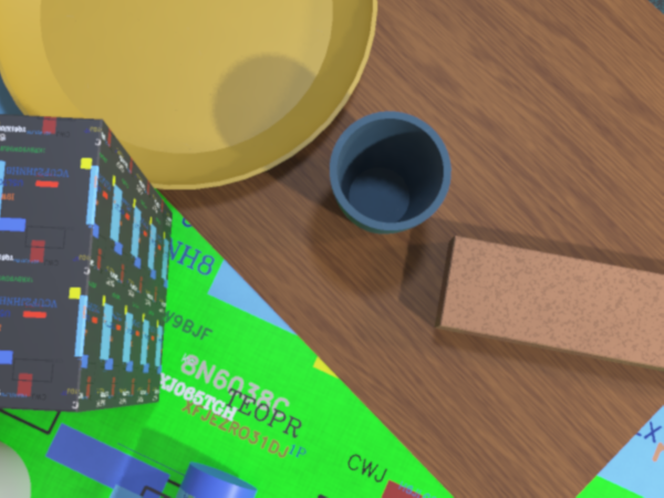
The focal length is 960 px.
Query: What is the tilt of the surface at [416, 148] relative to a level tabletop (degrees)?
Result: 83°
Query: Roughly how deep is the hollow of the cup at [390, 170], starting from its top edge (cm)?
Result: 7.9cm
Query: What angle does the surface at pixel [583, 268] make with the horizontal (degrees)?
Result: 0°
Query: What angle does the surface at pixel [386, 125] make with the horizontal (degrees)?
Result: 85°
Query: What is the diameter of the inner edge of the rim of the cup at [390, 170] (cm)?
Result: 6.1cm
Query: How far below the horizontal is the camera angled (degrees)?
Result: 82°
